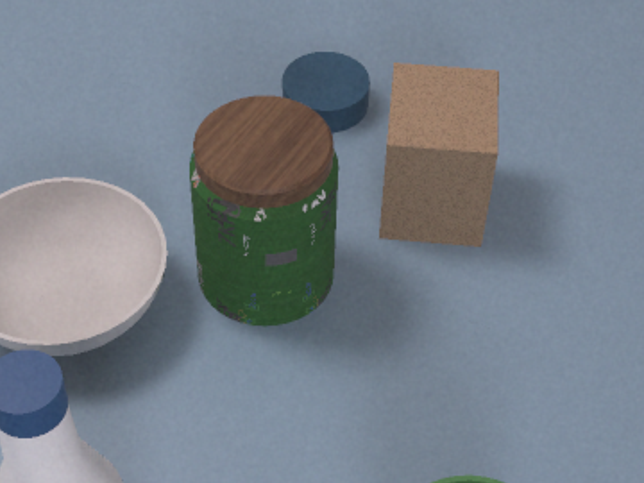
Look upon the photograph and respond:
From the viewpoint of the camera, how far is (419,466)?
2.405ft

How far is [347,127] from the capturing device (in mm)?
912

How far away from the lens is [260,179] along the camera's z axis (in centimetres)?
71.0

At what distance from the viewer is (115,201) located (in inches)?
32.06

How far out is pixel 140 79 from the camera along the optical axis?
0.943 metres

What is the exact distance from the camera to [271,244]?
0.732 metres

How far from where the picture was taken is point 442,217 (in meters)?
0.825

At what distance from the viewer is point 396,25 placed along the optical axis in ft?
3.244

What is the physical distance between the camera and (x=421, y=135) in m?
0.786
